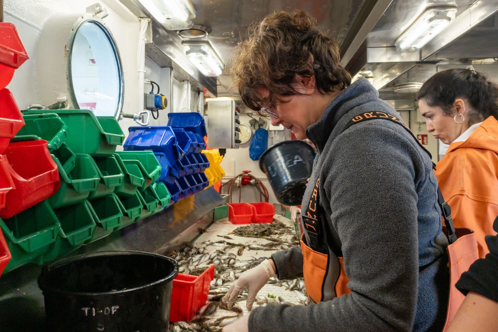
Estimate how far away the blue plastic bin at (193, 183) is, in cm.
338.7
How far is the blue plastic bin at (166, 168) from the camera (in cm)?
273.0
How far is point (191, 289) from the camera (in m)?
1.92
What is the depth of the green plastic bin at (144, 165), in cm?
232.6
